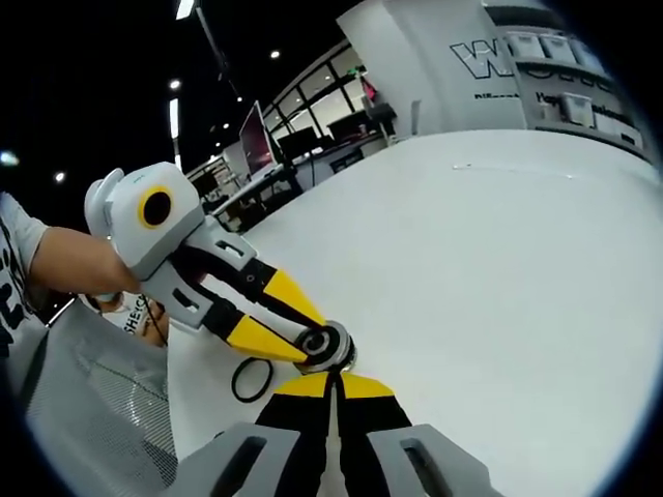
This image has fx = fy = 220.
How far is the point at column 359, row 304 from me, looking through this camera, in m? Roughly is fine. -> 0.18 m
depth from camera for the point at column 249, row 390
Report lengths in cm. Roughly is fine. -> 15 cm
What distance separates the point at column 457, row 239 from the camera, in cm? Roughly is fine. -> 19 cm
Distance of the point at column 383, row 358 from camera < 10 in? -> Yep
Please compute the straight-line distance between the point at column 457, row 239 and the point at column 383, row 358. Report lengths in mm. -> 136 mm
